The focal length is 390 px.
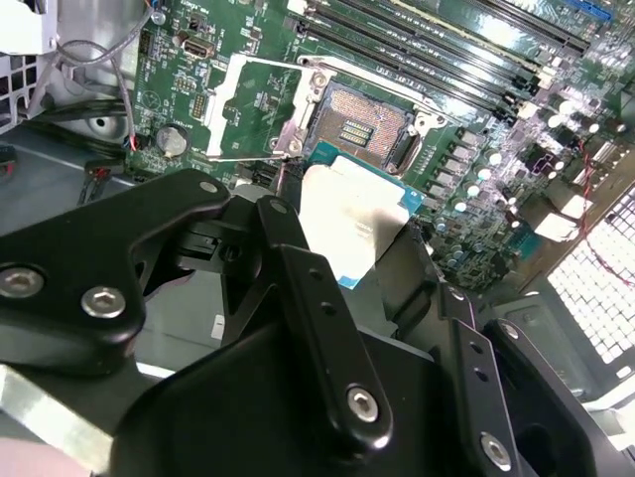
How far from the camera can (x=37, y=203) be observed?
0.234 meters

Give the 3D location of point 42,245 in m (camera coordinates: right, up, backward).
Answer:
(-0.048, -0.002, -0.068)

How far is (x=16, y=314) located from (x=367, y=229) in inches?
4.42

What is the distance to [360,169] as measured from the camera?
14.2 centimetres

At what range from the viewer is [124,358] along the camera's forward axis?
0.212 ft

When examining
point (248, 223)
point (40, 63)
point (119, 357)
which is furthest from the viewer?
point (40, 63)

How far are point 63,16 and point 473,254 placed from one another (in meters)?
0.328

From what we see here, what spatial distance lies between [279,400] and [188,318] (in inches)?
6.28

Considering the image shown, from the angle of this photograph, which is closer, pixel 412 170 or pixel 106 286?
pixel 106 286

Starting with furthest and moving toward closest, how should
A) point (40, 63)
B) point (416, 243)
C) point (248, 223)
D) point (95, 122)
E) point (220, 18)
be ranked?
1. point (95, 122)
2. point (40, 63)
3. point (220, 18)
4. point (416, 243)
5. point (248, 223)

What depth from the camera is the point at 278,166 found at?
0.276 m

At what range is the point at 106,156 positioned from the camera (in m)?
0.287

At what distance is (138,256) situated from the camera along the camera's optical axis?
8.1 cm

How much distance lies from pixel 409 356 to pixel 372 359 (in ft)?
0.035

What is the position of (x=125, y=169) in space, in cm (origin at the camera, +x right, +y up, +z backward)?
(-13.7, 4.8, -27.9)

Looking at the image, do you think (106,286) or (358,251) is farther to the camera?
(358,251)

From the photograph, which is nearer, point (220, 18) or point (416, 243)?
point (416, 243)

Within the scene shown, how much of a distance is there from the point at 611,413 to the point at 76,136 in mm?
376

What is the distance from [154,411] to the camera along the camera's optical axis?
57 millimetres

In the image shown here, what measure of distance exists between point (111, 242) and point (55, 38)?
14.5 centimetres

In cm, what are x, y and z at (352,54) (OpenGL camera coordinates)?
(2.1, 10.7, -23.0)

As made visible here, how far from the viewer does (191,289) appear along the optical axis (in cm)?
22.7

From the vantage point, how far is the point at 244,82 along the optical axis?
0.803ft
